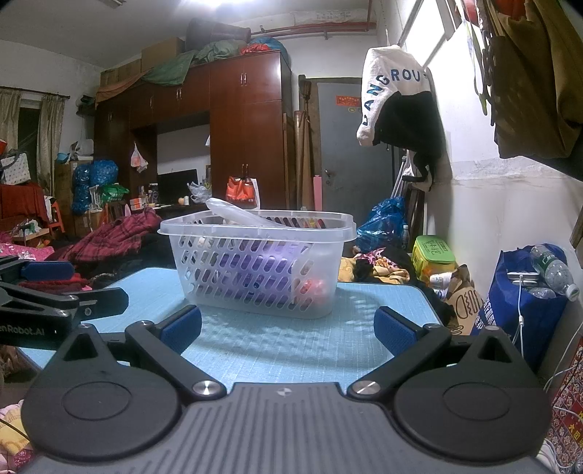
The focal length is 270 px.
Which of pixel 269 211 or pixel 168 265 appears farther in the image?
pixel 168 265

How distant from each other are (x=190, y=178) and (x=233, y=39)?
5.613 feet

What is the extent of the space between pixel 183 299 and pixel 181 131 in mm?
3253

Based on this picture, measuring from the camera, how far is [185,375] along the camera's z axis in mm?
61

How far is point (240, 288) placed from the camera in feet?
1.224

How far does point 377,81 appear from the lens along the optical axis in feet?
3.693

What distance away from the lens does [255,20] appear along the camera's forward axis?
2480 mm

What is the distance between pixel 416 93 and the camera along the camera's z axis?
119.6 cm

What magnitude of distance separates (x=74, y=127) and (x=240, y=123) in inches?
104.06

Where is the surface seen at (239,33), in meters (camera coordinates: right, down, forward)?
(-0.556, -2.417, 2.381)

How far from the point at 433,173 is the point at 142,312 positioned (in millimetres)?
1481

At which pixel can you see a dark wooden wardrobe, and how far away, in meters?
(247, 138), 2.482 meters

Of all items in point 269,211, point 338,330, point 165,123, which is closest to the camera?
point 338,330

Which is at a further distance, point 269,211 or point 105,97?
point 105,97

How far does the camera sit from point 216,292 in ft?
1.265

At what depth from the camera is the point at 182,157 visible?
3119mm

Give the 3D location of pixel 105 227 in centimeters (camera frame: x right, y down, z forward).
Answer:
(-110.2, -10.4, 136.9)

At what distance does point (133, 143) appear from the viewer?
277.7 cm
